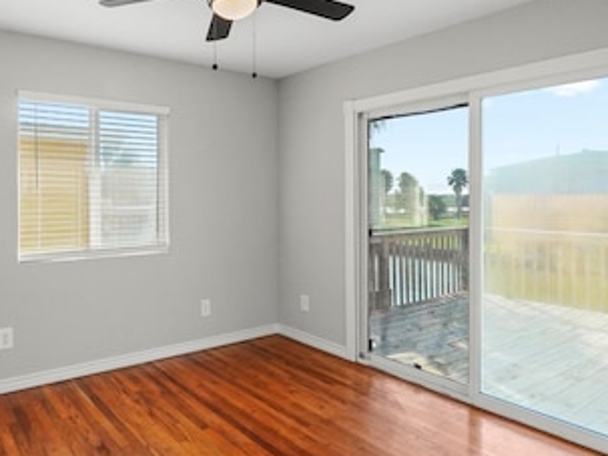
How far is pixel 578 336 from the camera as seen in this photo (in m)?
3.09

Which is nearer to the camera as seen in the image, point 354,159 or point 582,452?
point 582,452

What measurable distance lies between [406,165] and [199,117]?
1.66m

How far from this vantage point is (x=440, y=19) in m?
3.20

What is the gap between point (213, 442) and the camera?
2.59m

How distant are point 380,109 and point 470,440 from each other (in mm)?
2247

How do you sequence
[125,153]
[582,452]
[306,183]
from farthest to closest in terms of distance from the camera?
[306,183]
[125,153]
[582,452]

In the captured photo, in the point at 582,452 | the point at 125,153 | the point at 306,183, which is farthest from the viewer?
the point at 306,183

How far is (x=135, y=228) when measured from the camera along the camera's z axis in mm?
3588

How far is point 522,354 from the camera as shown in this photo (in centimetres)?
327

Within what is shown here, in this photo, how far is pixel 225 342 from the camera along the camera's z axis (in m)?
4.19

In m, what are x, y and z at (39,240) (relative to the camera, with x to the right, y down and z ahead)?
(-1.84, 0.09, 3.03)

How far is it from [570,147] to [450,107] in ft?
2.54

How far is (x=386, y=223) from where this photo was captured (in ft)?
13.0

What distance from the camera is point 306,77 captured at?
4.24 metres

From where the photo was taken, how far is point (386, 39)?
354 centimetres

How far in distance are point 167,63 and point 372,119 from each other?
168 centimetres

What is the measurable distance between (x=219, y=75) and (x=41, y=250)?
2.08 metres

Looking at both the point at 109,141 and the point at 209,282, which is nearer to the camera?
the point at 109,141

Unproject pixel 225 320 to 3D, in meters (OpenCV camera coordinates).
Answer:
(-0.73, 0.79, 4.21)

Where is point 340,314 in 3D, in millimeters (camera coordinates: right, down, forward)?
(226, 679, 4119)

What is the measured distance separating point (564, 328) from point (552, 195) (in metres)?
0.74

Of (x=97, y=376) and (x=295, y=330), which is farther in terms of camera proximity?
(x=295, y=330)
